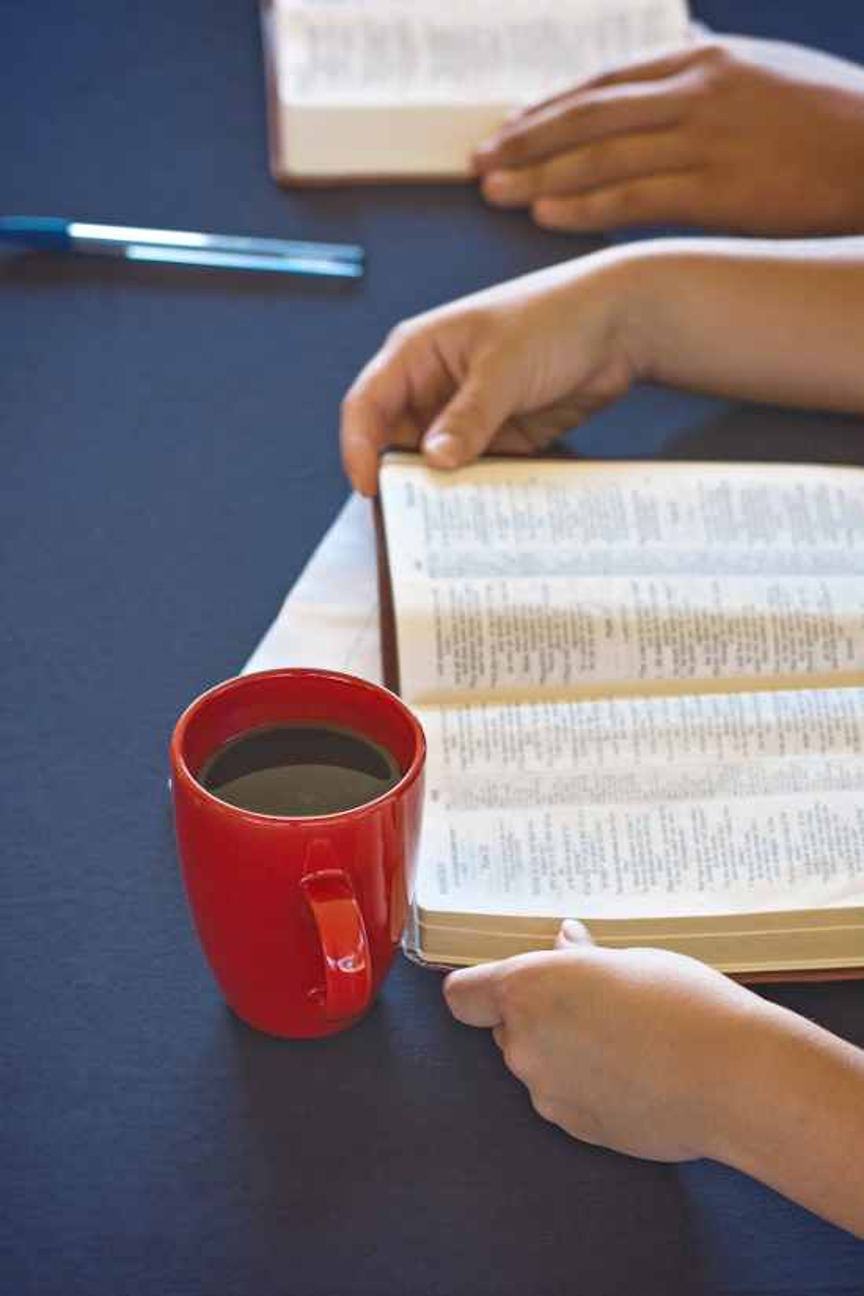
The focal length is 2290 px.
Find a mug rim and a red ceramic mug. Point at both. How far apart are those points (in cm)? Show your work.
Mug rim: pixel (296, 673), depth: about 80.0 cm
Red ceramic mug: pixel (297, 871), depth: about 74.5 cm
Difference across the image: about 6.4 cm
Depth difference = 80.0 - 74.5 = 5.5 cm
Distance = sqrt(difference across the image^2 + depth difference^2) = sqrt(6.4^2 + 5.5^2) = 8.4 cm
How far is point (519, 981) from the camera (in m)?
0.789
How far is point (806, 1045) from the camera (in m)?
0.765
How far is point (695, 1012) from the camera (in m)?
0.774
